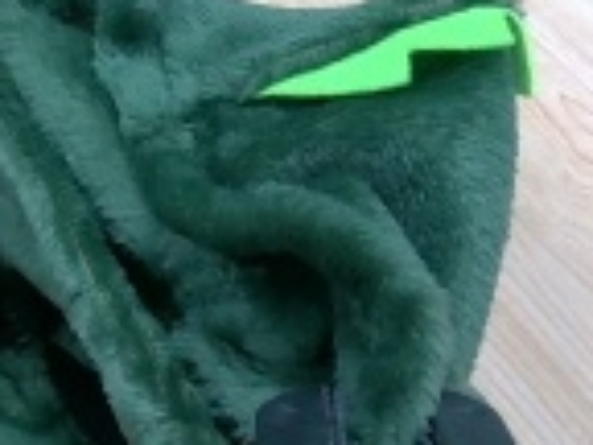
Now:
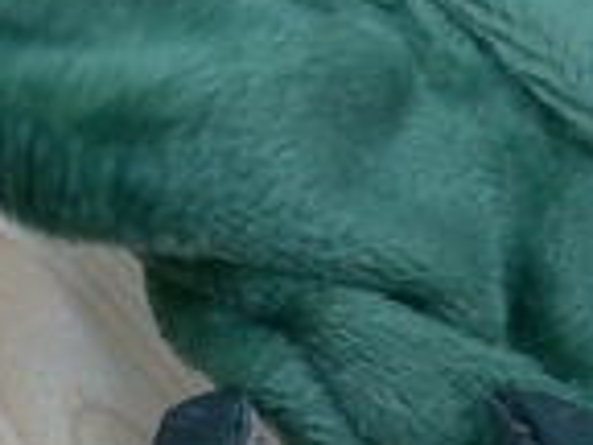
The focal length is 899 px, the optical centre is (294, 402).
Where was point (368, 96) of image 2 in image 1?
moved
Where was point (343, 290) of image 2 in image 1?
moved
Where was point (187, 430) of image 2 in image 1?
on the gripper
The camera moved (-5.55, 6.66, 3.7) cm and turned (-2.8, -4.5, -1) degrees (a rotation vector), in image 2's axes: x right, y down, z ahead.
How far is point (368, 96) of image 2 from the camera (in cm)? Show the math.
In image 1: it moved, so can't triangulate
Estimated depth ≈ 11.0 cm
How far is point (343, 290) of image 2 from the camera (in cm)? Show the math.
In image 1: it moved, so can't triangulate
Estimated depth ≈ 11.1 cm
